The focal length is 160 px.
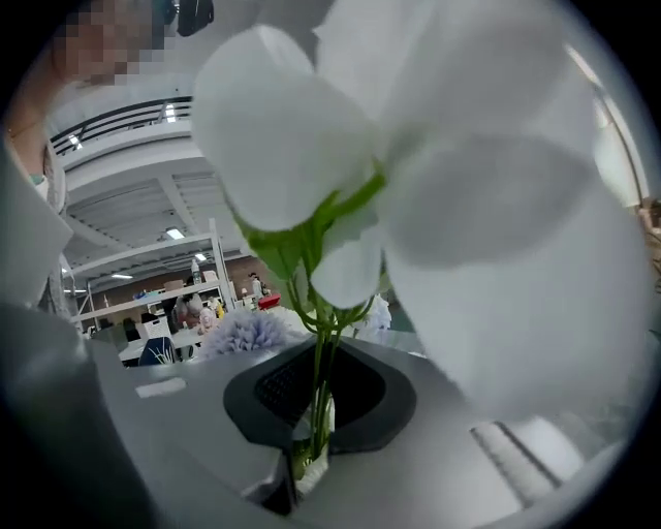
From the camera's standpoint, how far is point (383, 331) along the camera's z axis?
1.980ft

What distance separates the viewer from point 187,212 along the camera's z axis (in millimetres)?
2133

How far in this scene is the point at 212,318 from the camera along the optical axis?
1.096m

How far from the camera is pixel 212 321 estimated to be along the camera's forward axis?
1085 millimetres

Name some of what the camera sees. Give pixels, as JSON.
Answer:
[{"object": "flowers", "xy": [278, 144]}]
